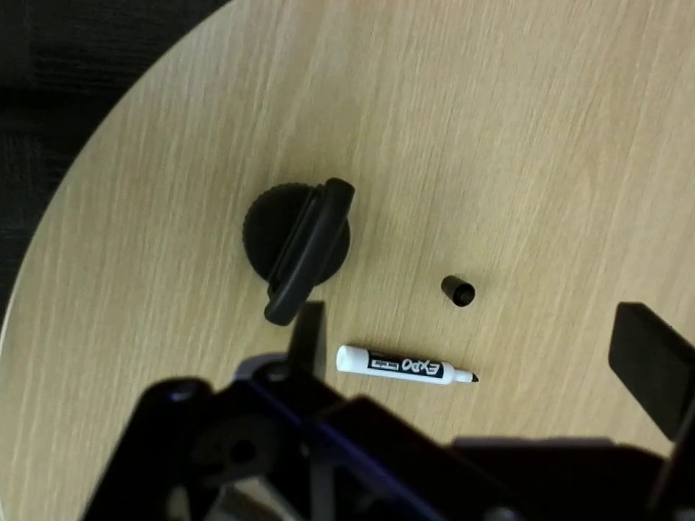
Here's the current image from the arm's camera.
Measured from the camera, the spot at pixel x=374, y=167 is 35.7cm away.
The camera depth at the wooden table at x=551, y=144 is 38.7cm.
Along the camera's viewing axis, the uncapped marker at x=399, y=365 is 38.8cm out.
